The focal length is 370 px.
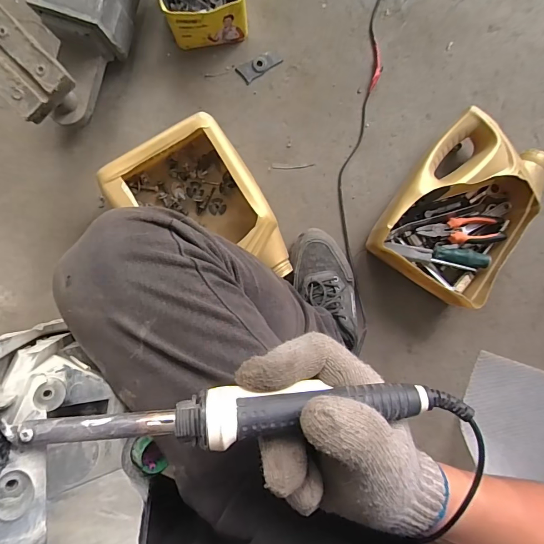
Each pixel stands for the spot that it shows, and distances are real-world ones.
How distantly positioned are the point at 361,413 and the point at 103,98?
27.66 inches

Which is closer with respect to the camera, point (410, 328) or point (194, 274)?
point (194, 274)

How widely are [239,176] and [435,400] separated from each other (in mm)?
459

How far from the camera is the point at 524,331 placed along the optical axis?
2.311ft

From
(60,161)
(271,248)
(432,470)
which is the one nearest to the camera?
(432,470)

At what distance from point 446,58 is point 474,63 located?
0.06 meters

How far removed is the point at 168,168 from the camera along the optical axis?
0.66m

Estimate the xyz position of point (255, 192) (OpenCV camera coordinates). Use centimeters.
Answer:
(-2.5, -12.6, 59.2)

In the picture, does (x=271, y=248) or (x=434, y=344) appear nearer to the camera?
(x=271, y=248)

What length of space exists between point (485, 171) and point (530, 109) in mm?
223

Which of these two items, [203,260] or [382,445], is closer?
[382,445]

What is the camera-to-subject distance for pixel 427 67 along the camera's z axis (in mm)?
677

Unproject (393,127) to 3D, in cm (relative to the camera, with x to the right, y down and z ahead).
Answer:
(22.3, -26.5, 67.7)

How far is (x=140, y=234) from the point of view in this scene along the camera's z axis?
271 mm

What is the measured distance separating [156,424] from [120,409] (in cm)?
10.3

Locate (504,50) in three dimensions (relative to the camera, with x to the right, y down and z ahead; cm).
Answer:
(43.4, -41.3, 68.3)

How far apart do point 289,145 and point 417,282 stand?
333 millimetres

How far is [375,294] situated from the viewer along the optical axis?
68.5 cm

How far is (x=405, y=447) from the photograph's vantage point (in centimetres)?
19.8

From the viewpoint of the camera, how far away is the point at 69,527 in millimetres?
211

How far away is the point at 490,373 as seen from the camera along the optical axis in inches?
27.64

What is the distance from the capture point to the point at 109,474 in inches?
10.58

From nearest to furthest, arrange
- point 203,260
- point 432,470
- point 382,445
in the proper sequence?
point 382,445 → point 432,470 → point 203,260
